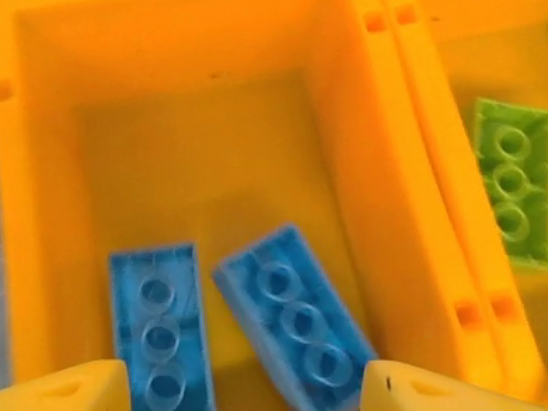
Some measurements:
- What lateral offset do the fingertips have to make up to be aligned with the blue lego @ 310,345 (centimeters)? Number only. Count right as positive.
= 2.2
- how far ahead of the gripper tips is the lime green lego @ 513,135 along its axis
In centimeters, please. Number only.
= 13.5
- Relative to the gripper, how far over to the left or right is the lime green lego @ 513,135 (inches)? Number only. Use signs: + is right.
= 4.2
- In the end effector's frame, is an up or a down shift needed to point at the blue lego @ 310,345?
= down
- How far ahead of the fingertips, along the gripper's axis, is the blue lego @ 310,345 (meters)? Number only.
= 0.073
